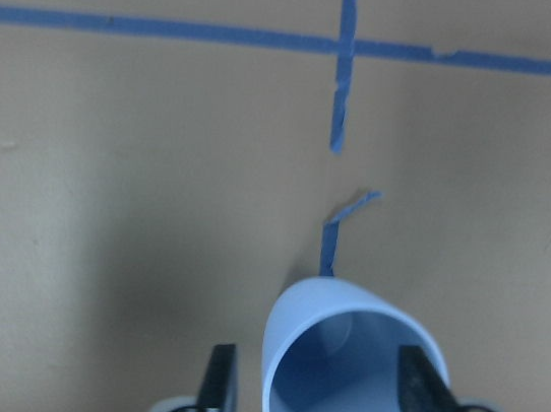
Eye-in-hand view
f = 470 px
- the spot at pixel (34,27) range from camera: 29 centimetres
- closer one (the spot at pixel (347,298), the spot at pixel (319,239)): the spot at pixel (347,298)
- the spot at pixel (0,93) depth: 30 centimetres
